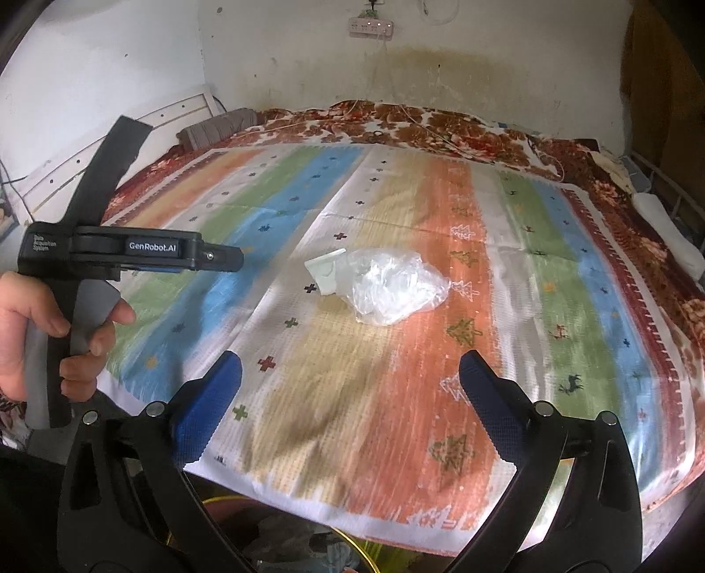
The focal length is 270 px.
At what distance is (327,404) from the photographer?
0.737ft

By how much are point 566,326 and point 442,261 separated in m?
0.208

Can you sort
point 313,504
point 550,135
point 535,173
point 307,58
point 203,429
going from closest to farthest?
point 203,429 < point 313,504 < point 535,173 < point 550,135 < point 307,58

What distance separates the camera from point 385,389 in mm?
236

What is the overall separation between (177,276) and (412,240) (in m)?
0.377

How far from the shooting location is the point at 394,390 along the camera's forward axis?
0.773ft

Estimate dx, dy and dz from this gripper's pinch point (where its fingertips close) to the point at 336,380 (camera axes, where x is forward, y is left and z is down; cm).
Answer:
(11.5, 1.4, 6.0)

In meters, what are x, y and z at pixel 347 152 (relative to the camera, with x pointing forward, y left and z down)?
(0.735, 0.006, -0.370)

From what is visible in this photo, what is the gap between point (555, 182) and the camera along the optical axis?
24.83 inches

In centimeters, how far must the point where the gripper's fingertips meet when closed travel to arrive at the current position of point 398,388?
13.5

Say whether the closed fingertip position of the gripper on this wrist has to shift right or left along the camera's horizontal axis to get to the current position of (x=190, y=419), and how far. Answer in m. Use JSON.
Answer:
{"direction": "left", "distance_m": 0.048}

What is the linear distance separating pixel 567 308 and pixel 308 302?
0.364 meters

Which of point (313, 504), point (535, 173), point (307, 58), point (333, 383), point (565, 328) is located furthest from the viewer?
point (307, 58)

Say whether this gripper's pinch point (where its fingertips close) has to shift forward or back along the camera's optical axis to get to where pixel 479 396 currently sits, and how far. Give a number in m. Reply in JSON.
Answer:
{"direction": "back", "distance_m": 0.048}

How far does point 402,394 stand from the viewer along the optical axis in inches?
9.18

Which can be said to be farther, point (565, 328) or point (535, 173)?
point (535, 173)

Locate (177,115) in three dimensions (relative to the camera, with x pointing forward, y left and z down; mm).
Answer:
(984, 879, -832)

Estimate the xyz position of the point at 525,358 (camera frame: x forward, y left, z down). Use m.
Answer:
(0.250, -0.199, 0.090)

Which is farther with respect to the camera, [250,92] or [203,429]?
[250,92]

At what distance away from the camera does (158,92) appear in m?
0.843

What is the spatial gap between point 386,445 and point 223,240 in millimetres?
406

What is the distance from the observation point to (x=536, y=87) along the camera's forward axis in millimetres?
684

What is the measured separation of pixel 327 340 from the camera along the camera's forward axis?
0.281 meters

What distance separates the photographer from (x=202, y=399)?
72 millimetres

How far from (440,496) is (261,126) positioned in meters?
1.305

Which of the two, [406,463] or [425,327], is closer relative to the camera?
[406,463]

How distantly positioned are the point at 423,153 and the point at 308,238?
520 mm
